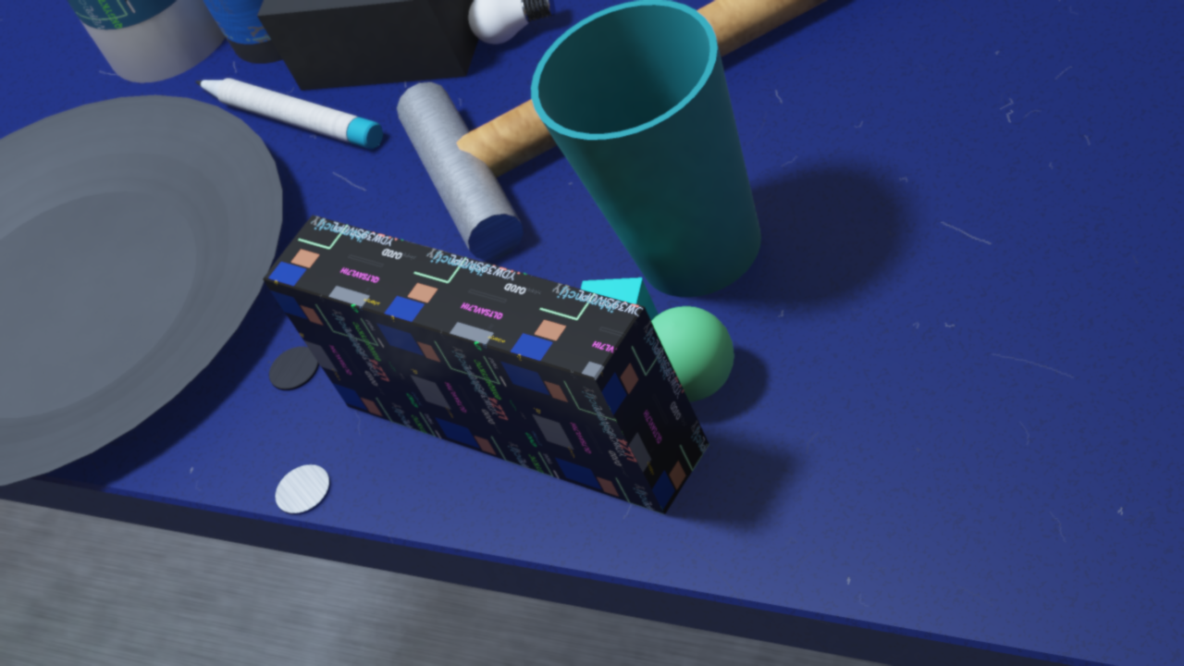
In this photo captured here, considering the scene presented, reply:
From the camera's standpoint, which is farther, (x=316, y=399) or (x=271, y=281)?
(x=316, y=399)

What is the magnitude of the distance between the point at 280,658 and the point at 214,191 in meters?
0.81

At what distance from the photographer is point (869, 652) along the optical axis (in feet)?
2.67

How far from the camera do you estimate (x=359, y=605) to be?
180.7cm

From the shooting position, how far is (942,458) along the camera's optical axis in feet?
2.74

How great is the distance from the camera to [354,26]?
41.85 inches

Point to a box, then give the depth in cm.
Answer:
(493,360), 83.0 cm

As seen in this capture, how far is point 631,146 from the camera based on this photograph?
2.775ft

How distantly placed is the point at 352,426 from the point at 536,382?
15.1cm

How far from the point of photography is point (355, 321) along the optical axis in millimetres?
873

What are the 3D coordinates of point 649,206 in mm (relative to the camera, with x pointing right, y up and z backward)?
(24, 52, -878)

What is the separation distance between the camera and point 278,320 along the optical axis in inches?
39.63

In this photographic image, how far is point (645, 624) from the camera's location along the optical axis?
170.1 cm

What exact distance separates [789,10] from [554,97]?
0.17m

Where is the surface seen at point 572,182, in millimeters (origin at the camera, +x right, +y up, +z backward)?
(-9, 71, -1002)

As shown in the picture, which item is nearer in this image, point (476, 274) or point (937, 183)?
point (476, 274)

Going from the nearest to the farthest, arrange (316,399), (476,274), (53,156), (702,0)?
(476,274)
(316,399)
(702,0)
(53,156)

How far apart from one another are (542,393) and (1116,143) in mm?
276
